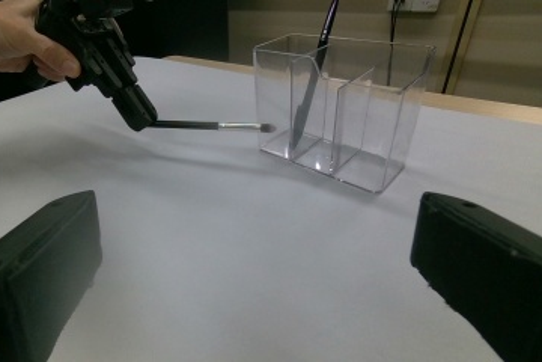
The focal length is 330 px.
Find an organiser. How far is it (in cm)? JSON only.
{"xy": [339, 107], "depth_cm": 24.4}
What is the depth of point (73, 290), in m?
0.075
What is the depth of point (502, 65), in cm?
117.4
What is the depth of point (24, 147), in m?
0.394
